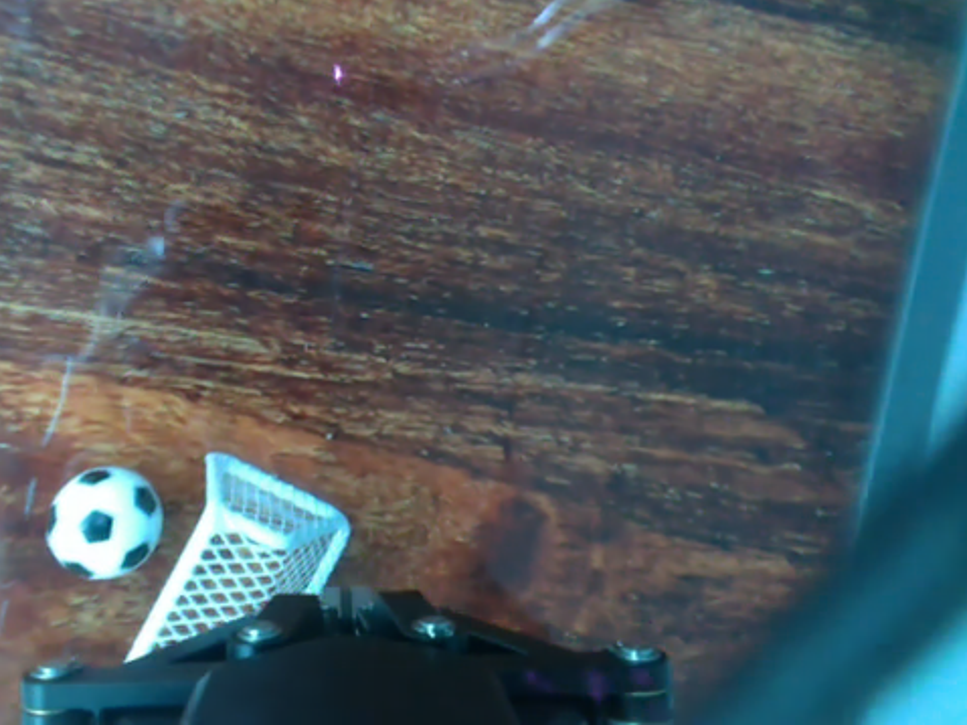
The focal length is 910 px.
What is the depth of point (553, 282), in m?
0.34
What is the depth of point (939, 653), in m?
0.40
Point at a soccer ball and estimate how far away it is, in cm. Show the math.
Pixel: (108, 513)
Opposite edges: (49, 523), (162, 523)
Size in pixels = 162 − 49 = 113 px
Actual size ≈ 3.5 cm
Distance from the camera = focal length × actual size ÷ size in pixels = 910 × 3.5 ÷ 113 = 28.2 cm
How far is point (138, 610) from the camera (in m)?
0.33
